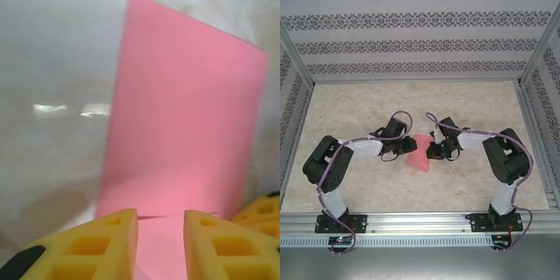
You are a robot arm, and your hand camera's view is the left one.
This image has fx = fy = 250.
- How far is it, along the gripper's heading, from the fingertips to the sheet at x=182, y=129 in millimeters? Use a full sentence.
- The sheet at x=182, y=129 lies ahead of the gripper tips, along the gripper axis, by 43 mm.
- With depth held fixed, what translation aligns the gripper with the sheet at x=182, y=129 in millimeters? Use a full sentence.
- Aligning the claw with the sheet at x=182, y=129 in the gripper frame takes 10 mm to the right and 18 mm up.
